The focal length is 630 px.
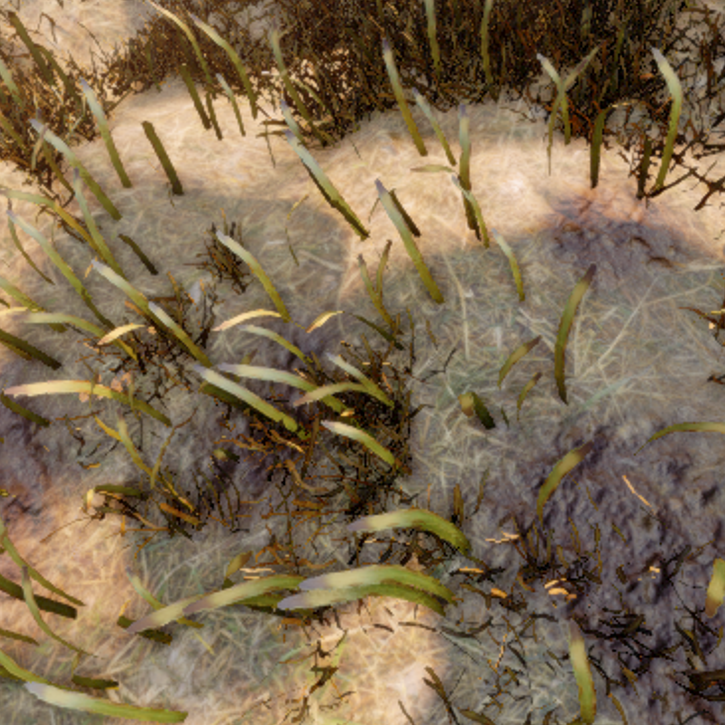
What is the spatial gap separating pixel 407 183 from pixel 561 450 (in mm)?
2613

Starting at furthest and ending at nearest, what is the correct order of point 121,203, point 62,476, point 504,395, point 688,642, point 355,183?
point 121,203 > point 355,183 > point 62,476 > point 504,395 > point 688,642

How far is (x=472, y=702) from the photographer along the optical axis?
10.1ft

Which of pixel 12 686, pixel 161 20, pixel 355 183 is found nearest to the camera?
pixel 12 686

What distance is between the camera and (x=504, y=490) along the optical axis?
3.48m

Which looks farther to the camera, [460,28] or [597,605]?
[460,28]

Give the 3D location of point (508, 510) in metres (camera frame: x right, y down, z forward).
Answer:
(0.81, 0.79, 3.42)

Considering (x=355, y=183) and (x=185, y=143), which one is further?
(x=185, y=143)

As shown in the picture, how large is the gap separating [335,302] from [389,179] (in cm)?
123

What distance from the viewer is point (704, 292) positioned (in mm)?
3819

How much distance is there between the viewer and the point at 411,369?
4.04 metres

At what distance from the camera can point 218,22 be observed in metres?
7.62

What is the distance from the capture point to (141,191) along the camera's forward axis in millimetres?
5846

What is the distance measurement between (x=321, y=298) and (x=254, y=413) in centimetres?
102

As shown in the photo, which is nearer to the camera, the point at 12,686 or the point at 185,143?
the point at 12,686

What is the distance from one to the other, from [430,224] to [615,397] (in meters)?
1.90

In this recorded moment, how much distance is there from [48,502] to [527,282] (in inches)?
137

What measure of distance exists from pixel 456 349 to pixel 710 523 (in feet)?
5.39

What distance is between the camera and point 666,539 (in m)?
3.10

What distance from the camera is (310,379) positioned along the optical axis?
391 centimetres

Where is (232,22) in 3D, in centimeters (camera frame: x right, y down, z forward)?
(-141, -383, 712)

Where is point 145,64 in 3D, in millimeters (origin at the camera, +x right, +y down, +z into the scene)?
(-2334, -3312, 7177)

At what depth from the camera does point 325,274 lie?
4.89 meters
